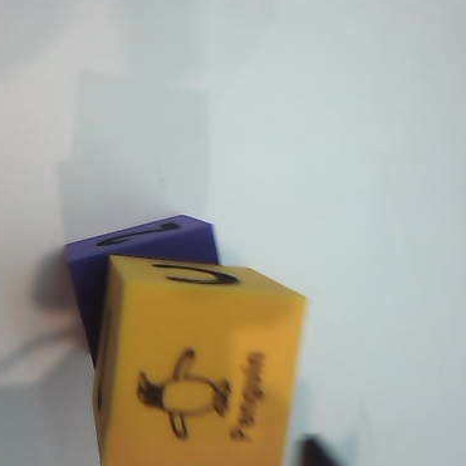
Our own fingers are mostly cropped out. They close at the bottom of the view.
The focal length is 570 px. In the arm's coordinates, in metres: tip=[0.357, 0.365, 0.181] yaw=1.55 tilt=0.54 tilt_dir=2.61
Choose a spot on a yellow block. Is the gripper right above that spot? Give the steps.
Yellow block: at (200, 351)
Going straight down, the gripper lands at: (100, 358)
Error right in the image ≈ 0.024 m
Error up in the image ≈ 0.002 m
Image right, in the arm's axes = (cos(yaw), sin(yaw)) = (cos(1.55), sin(1.55)) = (0.021, 1.000)
Image up, in the arm's axes = (-sin(yaw), cos(yaw)) = (-1.000, 0.021)
Move = error right × image right + error up × image up = 0.024 × (0.021, 1.000) + 0.002 × (-1.000, 0.021) = (-0.001, 0.024) m
Target = tip + move = (0.357, 0.365) + (-0.001, 0.024) = (0.356, 0.389) m
Distance to move = √((-0.001)² + 0.024²) = 0.024 m
Lined up (within 0.02 m)? 0.024 ≥ 0.02, so no
